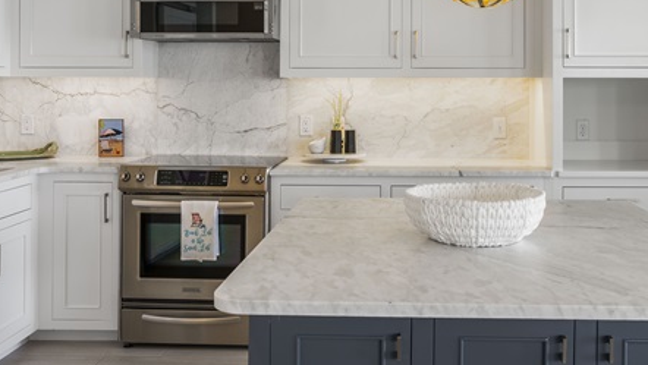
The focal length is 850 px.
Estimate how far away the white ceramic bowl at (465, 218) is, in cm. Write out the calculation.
Endpoints: (406, 212), (544, 212)
True span ≈ 36.5 cm
Span in pixels = 544 - 406 = 138 px
Depth = focal length * true span / span in pixels = 850 * 36.5 / 138 = 224.8 cm
